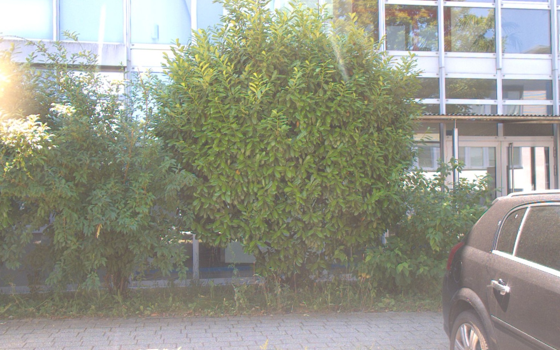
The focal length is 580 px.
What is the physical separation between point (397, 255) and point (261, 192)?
5.87 ft

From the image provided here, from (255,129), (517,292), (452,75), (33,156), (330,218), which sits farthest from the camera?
(452,75)

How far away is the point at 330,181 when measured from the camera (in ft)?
22.1

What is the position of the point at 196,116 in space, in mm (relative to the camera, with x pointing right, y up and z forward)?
(-959, 638, 6708)

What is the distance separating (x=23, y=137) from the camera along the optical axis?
220 inches

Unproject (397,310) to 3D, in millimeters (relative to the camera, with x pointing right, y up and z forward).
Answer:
(1370, -1501, 6762)

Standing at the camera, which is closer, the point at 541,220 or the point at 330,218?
the point at 541,220

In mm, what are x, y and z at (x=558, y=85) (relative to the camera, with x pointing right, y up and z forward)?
(5981, 1818, 12398)

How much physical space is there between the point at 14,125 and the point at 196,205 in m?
2.10

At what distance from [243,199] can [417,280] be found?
2.77 m

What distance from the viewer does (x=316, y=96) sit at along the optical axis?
6566 mm

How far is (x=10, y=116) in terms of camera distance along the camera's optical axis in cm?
641

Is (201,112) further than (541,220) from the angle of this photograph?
Yes

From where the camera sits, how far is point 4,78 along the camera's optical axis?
671cm

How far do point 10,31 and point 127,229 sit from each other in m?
5.98

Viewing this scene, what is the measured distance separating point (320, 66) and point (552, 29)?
6.94 metres

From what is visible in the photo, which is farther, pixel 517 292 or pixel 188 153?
pixel 188 153

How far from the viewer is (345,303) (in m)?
6.83

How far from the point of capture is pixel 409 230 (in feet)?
25.5

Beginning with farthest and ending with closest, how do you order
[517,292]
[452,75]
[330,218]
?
1. [452,75]
2. [330,218]
3. [517,292]

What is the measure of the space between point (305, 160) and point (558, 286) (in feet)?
12.8

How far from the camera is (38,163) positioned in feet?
18.6

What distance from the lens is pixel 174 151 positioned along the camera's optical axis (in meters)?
7.37
